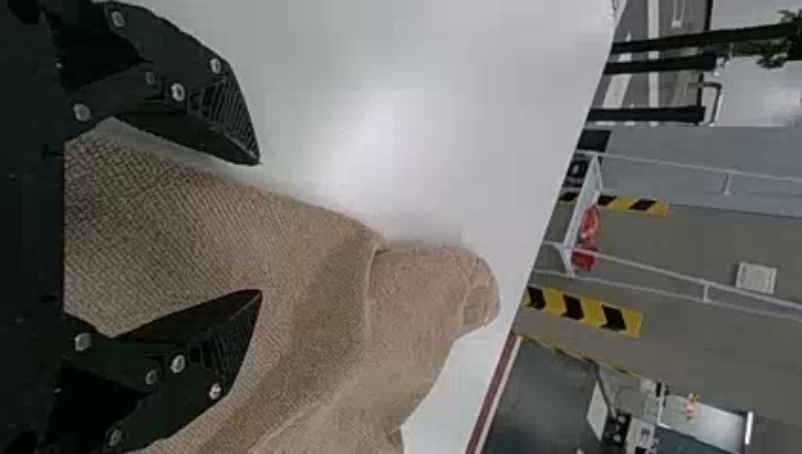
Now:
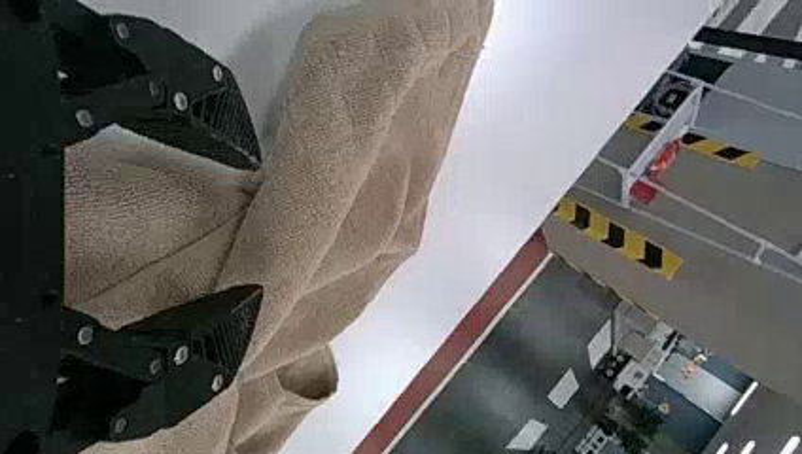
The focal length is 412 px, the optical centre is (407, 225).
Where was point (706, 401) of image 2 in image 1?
[718, 438]
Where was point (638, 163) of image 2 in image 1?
[569, 235]
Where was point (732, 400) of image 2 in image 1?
[740, 427]
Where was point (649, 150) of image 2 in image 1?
[574, 220]
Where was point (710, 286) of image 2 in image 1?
[677, 335]
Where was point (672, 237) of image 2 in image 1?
[624, 296]
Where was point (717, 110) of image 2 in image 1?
[613, 171]
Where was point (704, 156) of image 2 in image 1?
[622, 212]
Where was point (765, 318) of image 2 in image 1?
[737, 354]
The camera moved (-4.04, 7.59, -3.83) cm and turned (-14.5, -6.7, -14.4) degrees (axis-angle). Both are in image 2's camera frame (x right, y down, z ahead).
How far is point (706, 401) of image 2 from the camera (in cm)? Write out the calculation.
Match in image 1: (718, 438)
Lens distortion: small
Without the rotation = (718, 438) rotated by (14.5, 6.7, 14.4) degrees = (707, 404)
Parallax in y = 404 − 401 = 3 px, too small to triangulate
Depth by eye ≈ 1103.1 cm
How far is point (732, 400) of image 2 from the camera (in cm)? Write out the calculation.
Match in image 1: (740, 427)
Lens distortion: small
Without the rotation = (740, 427) rotated by (14.5, 6.7, 14.4) degrees = (733, 401)
Parallax in x = 733 − 732 = 1 px, too small to triangulate
Depth by eye ≈ 1082.9 cm
